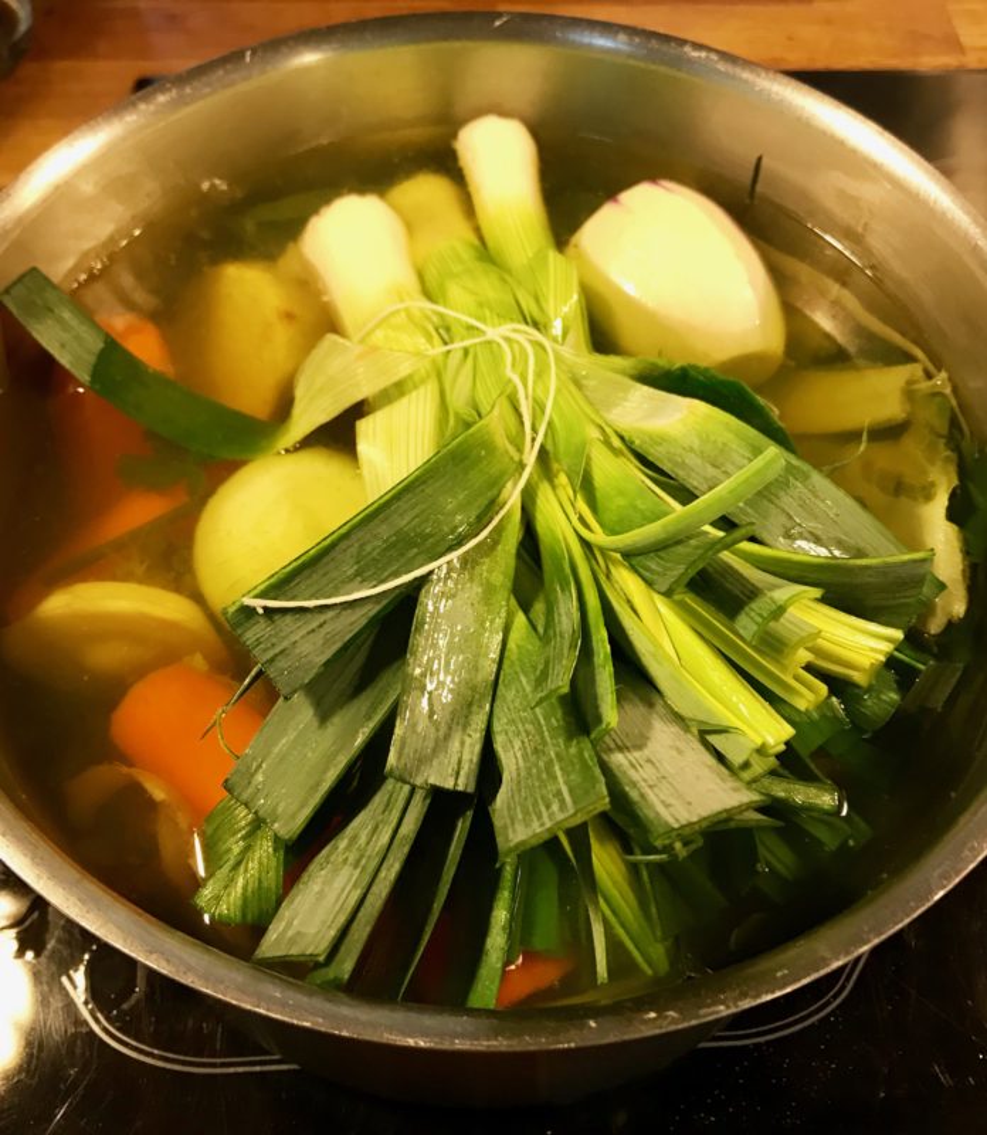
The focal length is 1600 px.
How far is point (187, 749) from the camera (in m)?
0.402
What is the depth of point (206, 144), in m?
0.499
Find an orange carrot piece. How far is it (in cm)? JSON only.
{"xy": [180, 731], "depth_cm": 40.5}
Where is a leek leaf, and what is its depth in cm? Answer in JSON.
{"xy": [729, 451], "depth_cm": 38.9}
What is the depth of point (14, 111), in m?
0.591
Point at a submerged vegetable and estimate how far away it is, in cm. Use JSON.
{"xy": [679, 281], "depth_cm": 45.5}
